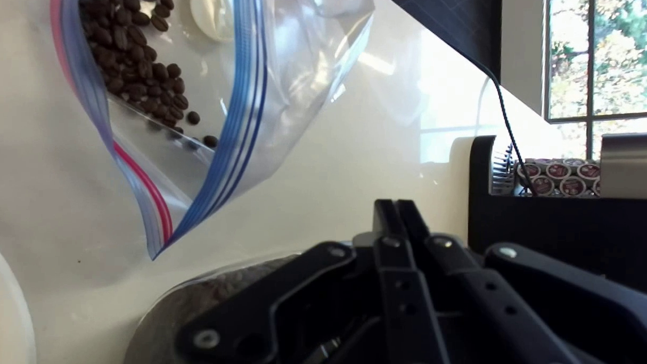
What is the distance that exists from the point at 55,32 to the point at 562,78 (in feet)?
14.998

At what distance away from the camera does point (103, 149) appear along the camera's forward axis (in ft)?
0.717

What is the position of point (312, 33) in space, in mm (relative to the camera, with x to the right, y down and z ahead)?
(-5, -75, 199)

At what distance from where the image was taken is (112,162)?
0.223 meters

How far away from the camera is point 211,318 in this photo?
3.58 inches

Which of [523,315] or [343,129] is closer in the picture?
[523,315]

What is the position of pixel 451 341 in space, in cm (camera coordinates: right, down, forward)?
(2.8, 3.5, 8.7)

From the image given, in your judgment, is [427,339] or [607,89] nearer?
[427,339]

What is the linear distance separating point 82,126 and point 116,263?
7.9cm

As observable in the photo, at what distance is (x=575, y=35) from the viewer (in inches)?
151.17

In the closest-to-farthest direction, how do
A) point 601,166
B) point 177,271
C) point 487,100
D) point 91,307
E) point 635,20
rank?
point 91,307
point 177,271
point 601,166
point 487,100
point 635,20

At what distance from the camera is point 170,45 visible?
0.249m

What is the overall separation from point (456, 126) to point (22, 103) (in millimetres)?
639

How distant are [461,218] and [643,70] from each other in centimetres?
401.2

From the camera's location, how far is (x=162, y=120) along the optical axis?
24.4 cm

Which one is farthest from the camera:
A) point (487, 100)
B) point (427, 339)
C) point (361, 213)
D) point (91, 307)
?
point (487, 100)

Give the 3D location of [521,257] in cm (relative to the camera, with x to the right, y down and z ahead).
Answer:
(5.9, 2.3, 11.7)

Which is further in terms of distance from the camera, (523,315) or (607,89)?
(607,89)

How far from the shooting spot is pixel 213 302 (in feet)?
0.610

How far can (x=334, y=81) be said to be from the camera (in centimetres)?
21.3

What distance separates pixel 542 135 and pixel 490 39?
10.498 feet

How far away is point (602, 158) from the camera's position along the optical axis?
77.0 centimetres

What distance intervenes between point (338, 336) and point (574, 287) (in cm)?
6.7
